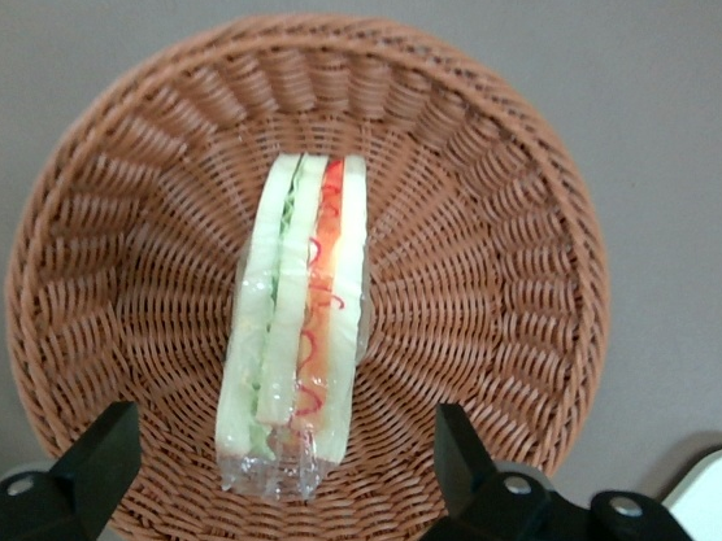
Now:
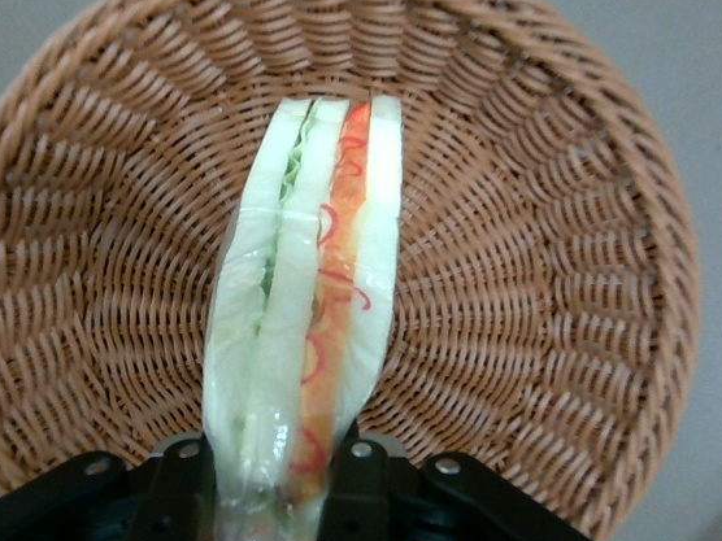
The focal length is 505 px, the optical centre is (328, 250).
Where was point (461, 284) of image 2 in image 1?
[429, 286]
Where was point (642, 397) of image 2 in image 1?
[566, 377]
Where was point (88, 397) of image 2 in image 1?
[116, 373]
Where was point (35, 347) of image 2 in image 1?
[78, 326]
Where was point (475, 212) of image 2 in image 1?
[442, 228]
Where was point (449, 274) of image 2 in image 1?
[420, 277]
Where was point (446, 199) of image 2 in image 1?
[419, 217]
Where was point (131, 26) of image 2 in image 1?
[181, 74]
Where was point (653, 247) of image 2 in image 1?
[575, 259]
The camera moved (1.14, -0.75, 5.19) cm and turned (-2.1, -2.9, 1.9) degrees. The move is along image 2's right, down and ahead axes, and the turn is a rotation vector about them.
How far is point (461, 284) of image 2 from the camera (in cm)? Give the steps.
Match in image 1: (429, 286)
Lens distortion: small
Without the rotation = (429, 286) rotated by (2.1, 2.9, -1.9) degrees = (457, 264)
Shift in y = 264 − 284 = -20 px
Pixels from centre = 264 − 250 = 14 px
Depth = (focal length × move down − pixels from centre × move ahead) / shift = (505 × (-0.75) − 14 × 5.19) / (-20) = (-378.75 − 72.66) / (-20) = -451.41 / (-20) = 22.6 cm
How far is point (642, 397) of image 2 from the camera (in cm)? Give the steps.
Match in image 1: (566, 377)
Lens distortion: small
Without the rotation = (566, 377) rotated by (2.1, 2.9, -1.9) degrees = (600, 352)
Shift in y = 352 − 397 = -45 px
Pixels from centre = 352 − 250 = 102 px
Depth = (focal length × move down − pixels from centre × move ahead) / shift = (505 × (-0.75) − 102 × 5.19) / (-45) = (-378.75 − 529.38) / (-45) = -908.13 / (-45) = 20.2 cm
